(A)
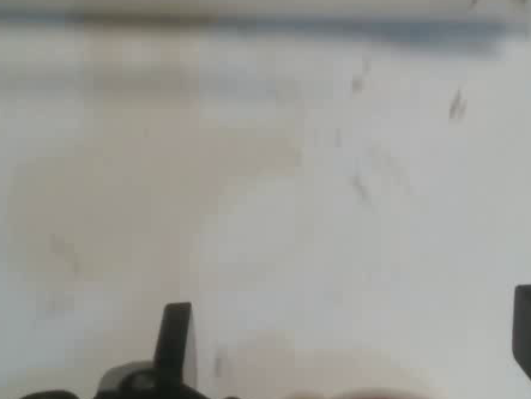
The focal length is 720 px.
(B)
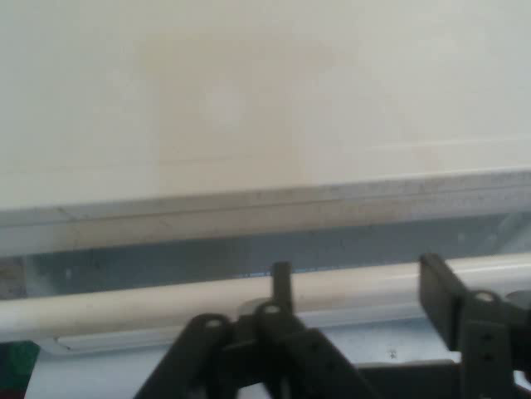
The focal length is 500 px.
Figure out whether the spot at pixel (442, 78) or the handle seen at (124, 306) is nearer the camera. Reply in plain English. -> That would be the handle seen at (124, 306).
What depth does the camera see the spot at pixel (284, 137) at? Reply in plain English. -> Maybe 27.5 cm.
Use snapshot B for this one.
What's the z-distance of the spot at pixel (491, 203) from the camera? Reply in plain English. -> It's 29.4 cm away.
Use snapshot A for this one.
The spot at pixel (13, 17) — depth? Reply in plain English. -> The spot at pixel (13, 17) sits about 55.3 cm away.
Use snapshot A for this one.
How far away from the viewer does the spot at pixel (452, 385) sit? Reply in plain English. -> The depth is 47.3 cm.
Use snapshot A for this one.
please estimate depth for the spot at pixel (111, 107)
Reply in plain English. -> Maybe 52.9 cm.
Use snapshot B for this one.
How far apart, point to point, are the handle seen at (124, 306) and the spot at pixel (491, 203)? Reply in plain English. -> Best guess: 21.1 cm.
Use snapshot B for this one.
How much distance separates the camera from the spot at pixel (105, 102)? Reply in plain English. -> 28.1 cm.
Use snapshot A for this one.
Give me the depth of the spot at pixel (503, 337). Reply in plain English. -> About 49.2 cm.
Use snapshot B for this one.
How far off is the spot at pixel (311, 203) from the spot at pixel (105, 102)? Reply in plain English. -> Best guess: 12.7 cm.
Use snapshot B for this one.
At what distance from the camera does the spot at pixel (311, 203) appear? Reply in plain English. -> 27.2 cm.
